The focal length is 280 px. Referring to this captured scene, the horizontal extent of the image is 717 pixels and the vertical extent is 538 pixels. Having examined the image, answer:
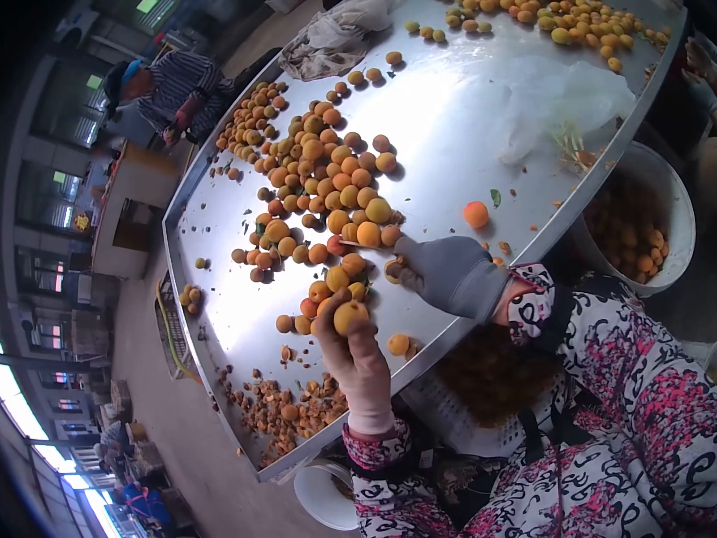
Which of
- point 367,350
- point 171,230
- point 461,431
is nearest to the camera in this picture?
point 367,350

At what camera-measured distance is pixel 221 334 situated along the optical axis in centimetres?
68.4

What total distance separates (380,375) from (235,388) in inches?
21.90

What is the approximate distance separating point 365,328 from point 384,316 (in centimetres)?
22.0

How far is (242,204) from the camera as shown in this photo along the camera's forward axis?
725 mm

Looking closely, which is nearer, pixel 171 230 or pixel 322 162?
pixel 322 162

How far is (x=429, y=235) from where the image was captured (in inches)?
17.05

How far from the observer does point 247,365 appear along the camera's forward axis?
62.1 centimetres

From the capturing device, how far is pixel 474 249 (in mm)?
266

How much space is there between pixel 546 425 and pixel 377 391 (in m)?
0.400

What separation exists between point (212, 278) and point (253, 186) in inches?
11.66

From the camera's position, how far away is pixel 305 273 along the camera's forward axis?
558 millimetres

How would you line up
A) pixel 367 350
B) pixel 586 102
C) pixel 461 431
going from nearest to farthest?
pixel 367 350, pixel 586 102, pixel 461 431

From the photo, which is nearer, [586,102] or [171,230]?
[586,102]

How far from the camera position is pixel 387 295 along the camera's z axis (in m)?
0.459

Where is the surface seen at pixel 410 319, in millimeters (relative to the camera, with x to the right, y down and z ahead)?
(83, 81, 436)

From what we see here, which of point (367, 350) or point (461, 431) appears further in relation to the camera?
point (461, 431)

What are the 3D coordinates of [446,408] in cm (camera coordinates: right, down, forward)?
(20.4, 33.5, 57.5)

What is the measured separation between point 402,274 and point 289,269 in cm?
35.5

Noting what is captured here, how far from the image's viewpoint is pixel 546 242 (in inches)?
11.88

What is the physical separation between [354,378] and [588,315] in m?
0.236

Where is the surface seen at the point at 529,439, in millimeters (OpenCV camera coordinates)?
(288, 299, 341)

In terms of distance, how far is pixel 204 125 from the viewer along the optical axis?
1.008 metres
